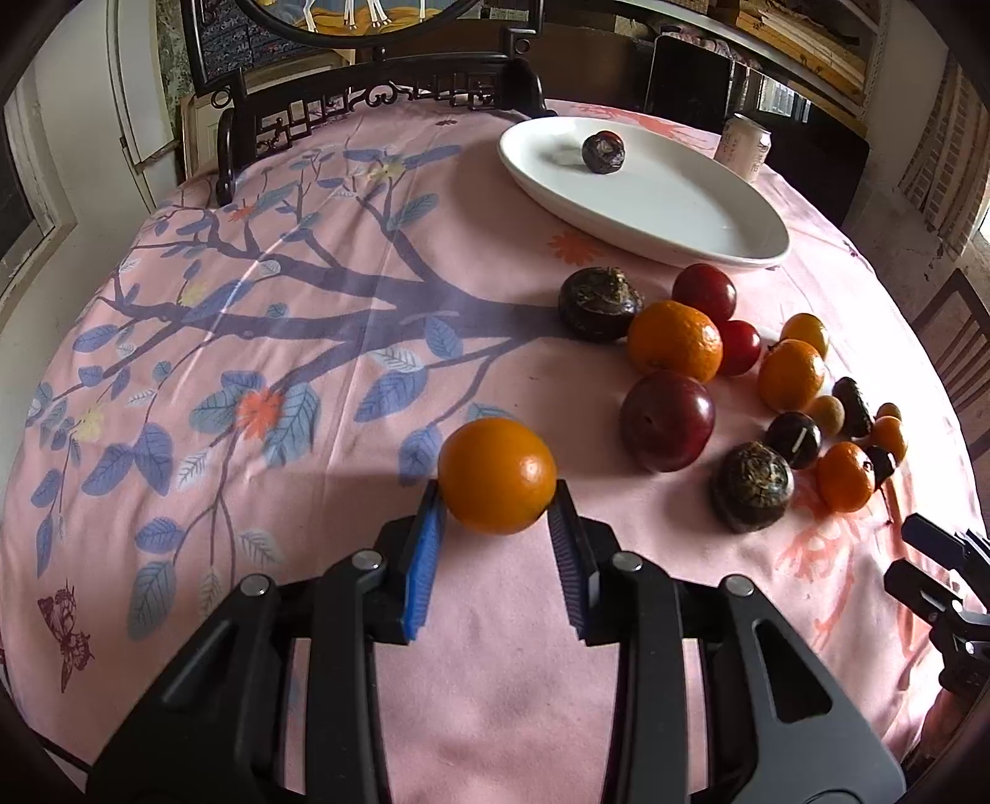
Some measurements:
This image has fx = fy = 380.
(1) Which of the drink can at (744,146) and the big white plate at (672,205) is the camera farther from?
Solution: the drink can
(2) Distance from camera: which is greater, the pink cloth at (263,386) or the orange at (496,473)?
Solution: the pink cloth
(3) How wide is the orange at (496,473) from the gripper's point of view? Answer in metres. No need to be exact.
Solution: roughly 0.03 metres
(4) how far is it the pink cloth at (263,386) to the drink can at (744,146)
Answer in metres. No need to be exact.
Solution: roughly 0.54 metres
